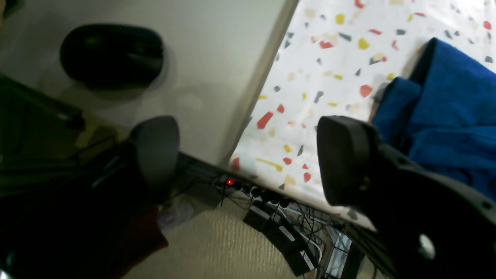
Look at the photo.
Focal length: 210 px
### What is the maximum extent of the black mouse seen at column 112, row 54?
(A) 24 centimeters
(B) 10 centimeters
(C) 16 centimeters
(B) 10 centimeters

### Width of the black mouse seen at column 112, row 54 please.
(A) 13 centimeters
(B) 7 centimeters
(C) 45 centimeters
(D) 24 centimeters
(B) 7 centimeters

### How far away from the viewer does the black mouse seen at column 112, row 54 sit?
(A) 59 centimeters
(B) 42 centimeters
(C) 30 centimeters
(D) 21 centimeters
(D) 21 centimeters

